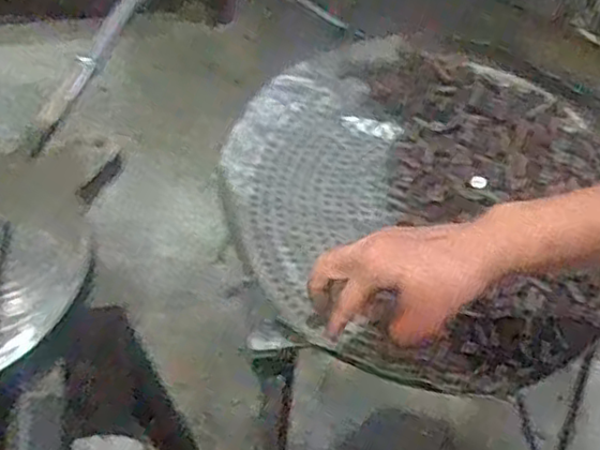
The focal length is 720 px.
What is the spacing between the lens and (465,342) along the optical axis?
1.970 feet

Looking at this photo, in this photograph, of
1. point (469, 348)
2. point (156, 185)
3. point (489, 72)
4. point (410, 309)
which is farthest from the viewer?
point (489, 72)

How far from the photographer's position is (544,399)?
606mm

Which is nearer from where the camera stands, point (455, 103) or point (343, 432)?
point (343, 432)

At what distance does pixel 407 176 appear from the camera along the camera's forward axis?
72.8 cm

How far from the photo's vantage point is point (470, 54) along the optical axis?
0.77 meters

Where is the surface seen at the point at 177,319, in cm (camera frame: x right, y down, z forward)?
(-11.0, 8.5, 65.2)

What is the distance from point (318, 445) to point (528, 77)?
0.44m

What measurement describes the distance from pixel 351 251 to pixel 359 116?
31.1 cm

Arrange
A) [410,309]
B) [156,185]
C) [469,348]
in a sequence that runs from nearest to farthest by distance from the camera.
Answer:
[410,309]
[469,348]
[156,185]

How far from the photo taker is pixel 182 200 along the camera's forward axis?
27.04 inches

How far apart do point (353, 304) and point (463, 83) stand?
0.38 metres

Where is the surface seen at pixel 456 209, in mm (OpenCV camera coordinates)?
(146, -15, 667)

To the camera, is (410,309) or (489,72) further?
(489,72)

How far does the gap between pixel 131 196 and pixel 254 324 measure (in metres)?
0.17

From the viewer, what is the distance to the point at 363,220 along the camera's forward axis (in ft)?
2.33

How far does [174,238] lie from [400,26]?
13.60 inches

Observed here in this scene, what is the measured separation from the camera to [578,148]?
0.70 metres

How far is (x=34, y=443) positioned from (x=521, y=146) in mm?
502

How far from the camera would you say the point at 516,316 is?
0.62 meters

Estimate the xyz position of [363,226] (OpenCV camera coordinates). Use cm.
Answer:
(6.3, 0.2, 70.5)

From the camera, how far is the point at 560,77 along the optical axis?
745 mm

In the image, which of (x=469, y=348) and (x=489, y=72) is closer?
(x=469, y=348)
